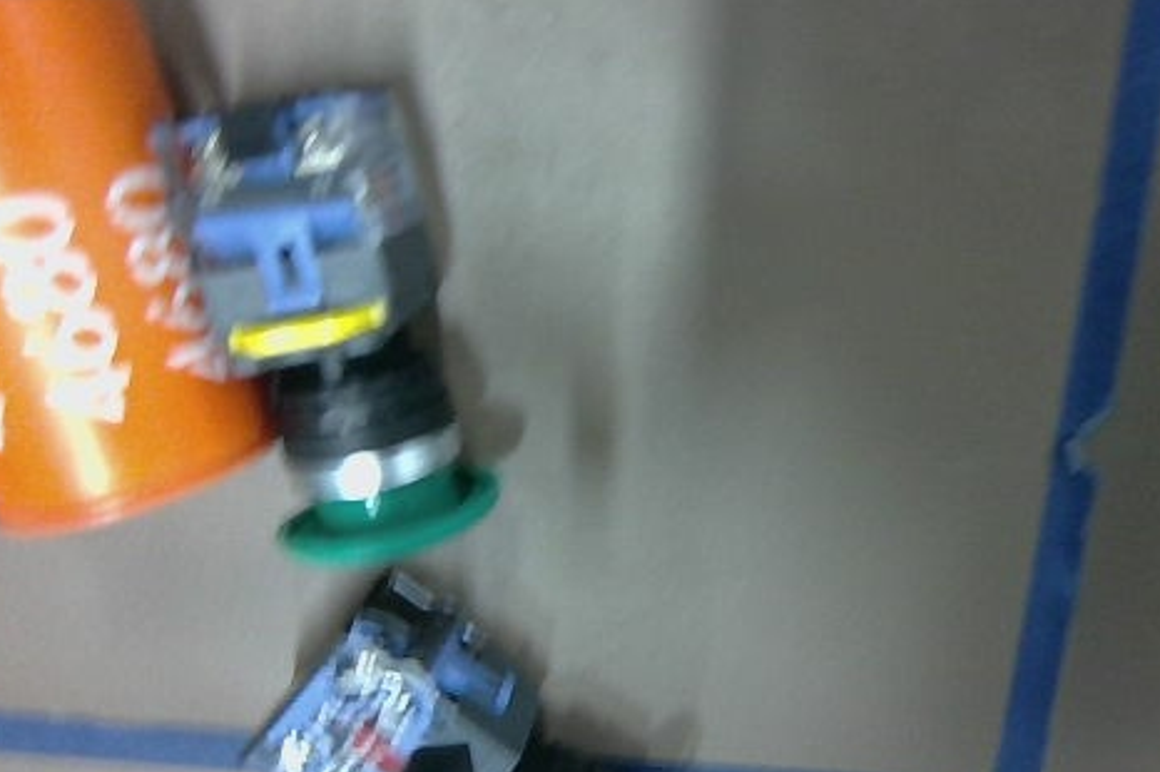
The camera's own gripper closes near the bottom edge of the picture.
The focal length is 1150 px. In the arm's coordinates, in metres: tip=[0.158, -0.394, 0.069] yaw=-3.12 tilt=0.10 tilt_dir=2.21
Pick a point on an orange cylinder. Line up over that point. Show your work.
Orange cylinder: at (93, 402)
Going straight down, the gripper lands at: (771, 566)
Offset right in the picture ≈ -0.108 m
Offset up in the picture ≈ 0.048 m
Picture right, in the arm's axes = (cos(yaw), sin(yaw)) = (cos(-3.12), sin(-3.12)) = (-1.000, -0.022)
Picture up, in the arm's axes = (-sin(yaw), cos(yaw)) = (0.022, -1.000)
Move = offset right × picture right + offset up × picture up = -0.108 × (-1.000, -0.022) + 0.048 × (0.022, -1.000) = (0.109, -0.046) m
New position = tip + move = (0.158, -0.394) + (0.109, -0.046) = (0.267, -0.440) m
Length of the move = √(0.109² + (-0.046)²) = 0.118 m
Lined up before the move (within 0.02 m)? 0.118 ≥ 0.02, so no
